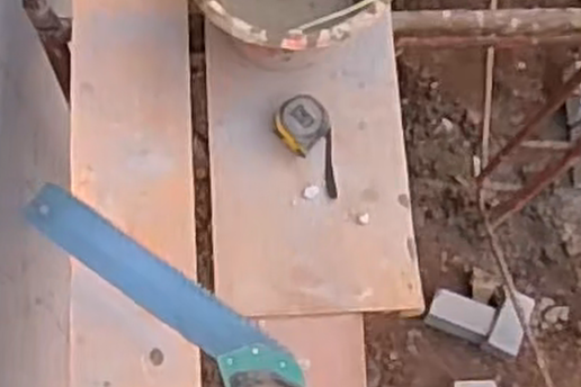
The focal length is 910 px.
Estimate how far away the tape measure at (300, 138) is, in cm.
133.8
